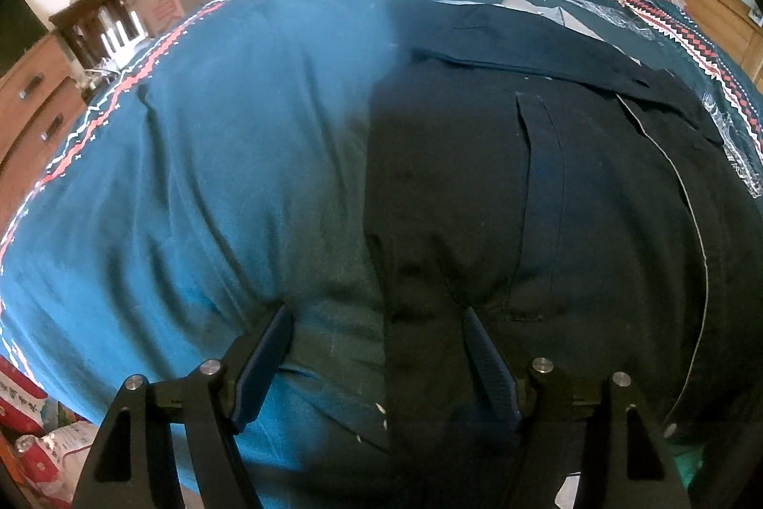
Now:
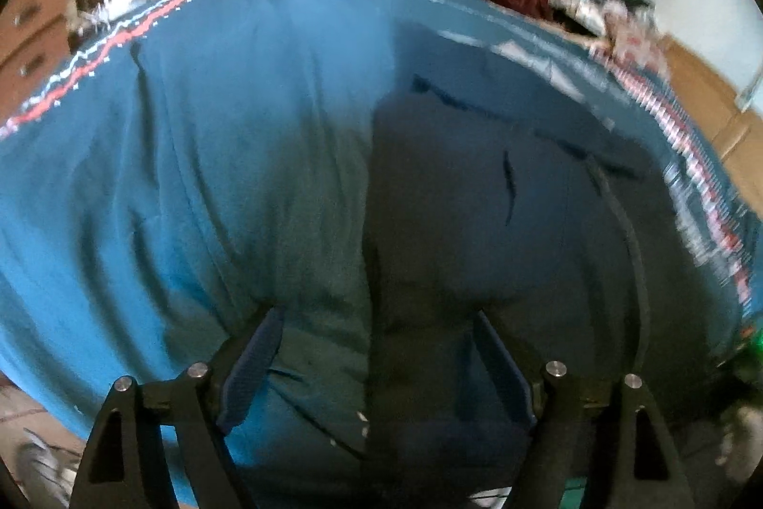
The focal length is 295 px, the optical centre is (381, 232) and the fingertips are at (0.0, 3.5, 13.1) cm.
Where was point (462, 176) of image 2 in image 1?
[469, 138]
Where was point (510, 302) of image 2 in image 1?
[540, 267]
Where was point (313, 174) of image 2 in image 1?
[311, 172]
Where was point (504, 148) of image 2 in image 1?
[518, 101]
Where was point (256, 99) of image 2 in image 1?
[252, 110]
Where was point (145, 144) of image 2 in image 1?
[157, 174]
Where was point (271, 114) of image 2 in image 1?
[267, 122]
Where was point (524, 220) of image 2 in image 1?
[547, 173]
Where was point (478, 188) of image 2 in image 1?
[488, 148]
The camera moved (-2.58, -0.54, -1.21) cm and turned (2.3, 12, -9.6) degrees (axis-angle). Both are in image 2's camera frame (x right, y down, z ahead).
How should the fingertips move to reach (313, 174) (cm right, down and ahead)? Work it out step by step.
In image 1: (311, 172)
Lens distortion: small
Corrected for the turn = (311, 172) rotated by (-2.3, -12, 9.6) degrees = (254, 163)
Shift in x = 254 − 313 = -59 px
Pixels from centre = 254 − 381 = -127 px
Depth = (focal length × move right − pixels from centre × move ahead) / shift = (295 × (-2.58) − (-127) × (-1.21)) / (-59) = (-761.1 − 153.67) / (-59) = -914.77 / (-59) = 15.5 cm
Right of the camera ≈ -3.7 cm
Down from the camera ≈ -3.2 cm
Offset = (right, down, depth) − fingertips = (-3.7, -3.2, 15.5) − (0.0, 3.5, 13.1) = (-3.7, -6.7, 2.4) cm
Would closing now pinch that exact spot? no
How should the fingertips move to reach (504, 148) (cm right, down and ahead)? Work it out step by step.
In image 1: (518, 101)
Lens distortion: too large to triangulate
Estimated depth ≈ 21.4 cm
Right of the camera ≈ 9.8 cm
Down from the camera ≈ -6.7 cm
Offset = (right, down, depth) − fingertips = (9.8, -6.7, 21.4) − (0.0, 3.5, 13.1) = (9.8, -10.2, 8.3) cm
Would closing now pinch that exact spot? no
